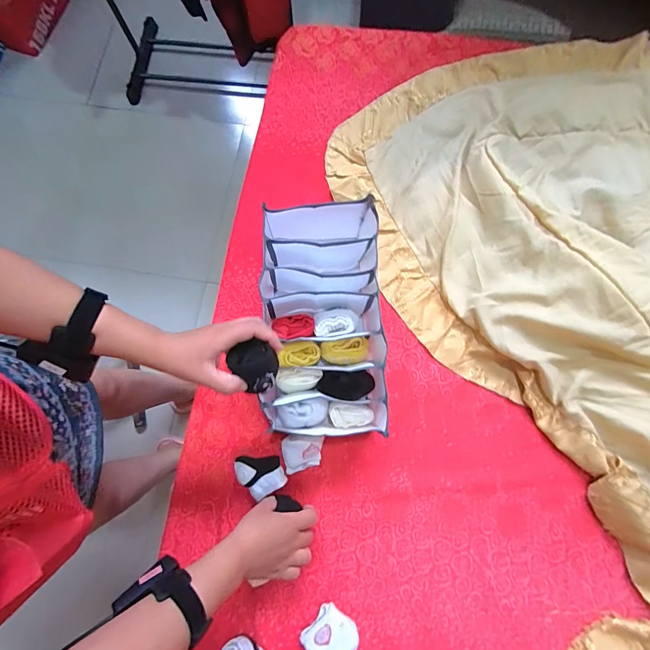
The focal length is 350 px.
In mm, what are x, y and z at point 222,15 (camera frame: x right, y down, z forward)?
(-248, -745, 835)

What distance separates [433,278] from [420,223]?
0.108 metres

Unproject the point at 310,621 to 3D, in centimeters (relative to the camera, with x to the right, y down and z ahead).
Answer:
(-2.2, 45.2, 53.0)

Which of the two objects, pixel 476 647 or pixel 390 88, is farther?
pixel 390 88

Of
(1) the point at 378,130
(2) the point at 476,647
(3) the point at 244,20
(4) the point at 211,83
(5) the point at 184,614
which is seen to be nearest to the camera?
(5) the point at 184,614

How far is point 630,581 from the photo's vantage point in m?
0.539

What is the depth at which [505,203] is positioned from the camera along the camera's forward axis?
23.39 inches

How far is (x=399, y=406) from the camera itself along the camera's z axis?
59.9cm

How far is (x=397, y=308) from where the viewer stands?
631 millimetres

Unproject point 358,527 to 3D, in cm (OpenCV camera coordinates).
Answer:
(5.4, 32.7, 56.1)

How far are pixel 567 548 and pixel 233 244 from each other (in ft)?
2.497

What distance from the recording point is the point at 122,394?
71.5 cm

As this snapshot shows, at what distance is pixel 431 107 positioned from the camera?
2.282ft

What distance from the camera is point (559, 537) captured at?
1.831 ft

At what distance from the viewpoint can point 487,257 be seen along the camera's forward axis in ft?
2.016

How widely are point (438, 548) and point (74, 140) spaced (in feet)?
5.839

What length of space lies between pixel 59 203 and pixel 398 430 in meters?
1.710

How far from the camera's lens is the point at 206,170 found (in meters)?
1.441

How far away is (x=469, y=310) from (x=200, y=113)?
49.31 inches

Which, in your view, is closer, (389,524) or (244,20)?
(389,524)

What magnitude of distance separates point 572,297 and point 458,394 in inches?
9.12

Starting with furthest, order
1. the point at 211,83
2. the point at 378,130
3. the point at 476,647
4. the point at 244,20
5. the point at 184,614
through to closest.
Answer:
the point at 211,83 > the point at 244,20 > the point at 378,130 > the point at 476,647 > the point at 184,614
